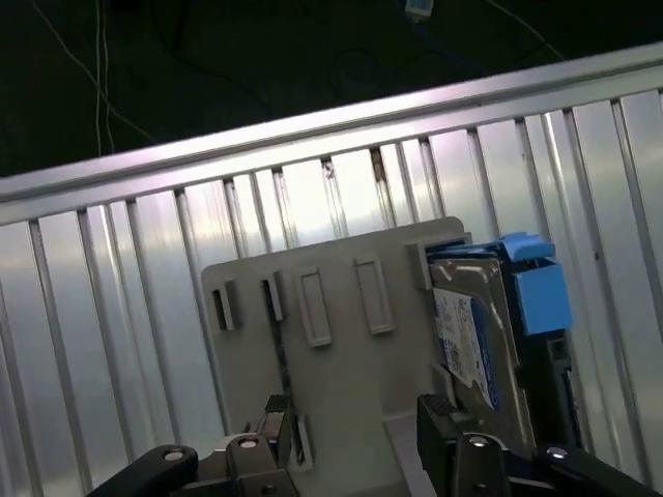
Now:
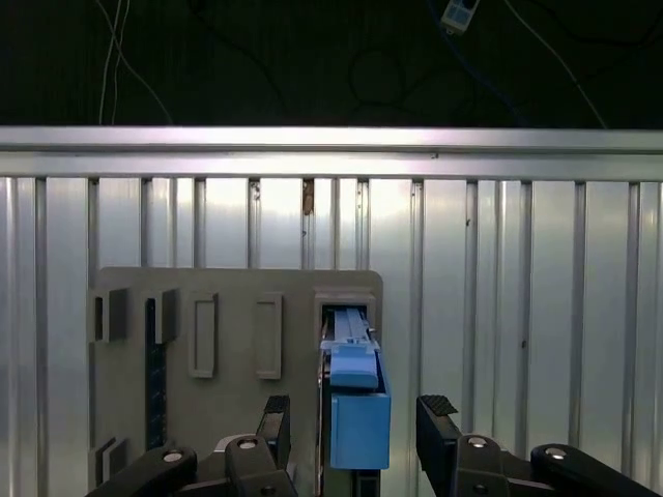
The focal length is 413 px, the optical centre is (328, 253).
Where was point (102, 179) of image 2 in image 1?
[186, 188]
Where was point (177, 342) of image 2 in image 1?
[290, 319]
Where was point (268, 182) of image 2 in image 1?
[339, 159]
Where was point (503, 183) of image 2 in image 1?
[547, 115]
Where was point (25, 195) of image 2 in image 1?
[119, 218]
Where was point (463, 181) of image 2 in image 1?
[511, 121]
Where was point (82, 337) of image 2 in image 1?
[197, 336]
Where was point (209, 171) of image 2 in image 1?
[284, 160]
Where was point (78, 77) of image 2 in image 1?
[72, 135]
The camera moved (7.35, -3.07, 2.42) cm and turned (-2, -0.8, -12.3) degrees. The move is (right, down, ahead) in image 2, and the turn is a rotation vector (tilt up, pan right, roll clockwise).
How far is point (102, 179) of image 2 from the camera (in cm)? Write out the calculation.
Same point in image 1: (186, 188)
Lens distortion: small
Corrected for the turn = (186, 188) rotated by (2, 0.8, 12.3) degrees = (210, 145)
Parallax in x = 210 - 102 = 108 px
Pixels from centre = 210 - 328 = -118 px
Depth = (focal length * move right - pixels from centre * move ahead) / parallax = (413 * 7.35 - (-118) * 2.42) / 108 = (3035.55 - (-285.56)) / 108 = 3321.11 / 108 = 30.8 cm
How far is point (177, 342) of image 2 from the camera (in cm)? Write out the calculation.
Same point in image 1: (290, 319)
Lens distortion: small
Corrected for the turn = (290, 319) rotated by (2, 0.8, 12.3) degrees = (284, 295)
Parallax in x = 284 - 177 = 107 px
Pixels from centre = 284 - 328 = -44 px
Depth = (focal length * move right - pixels from centre * move ahead) / parallax = (413 * 7.35 - (-44) * 2.42) / 107 = (3035.55 - (-106.48)) / 107 = 3142.03 / 107 = 29.4 cm
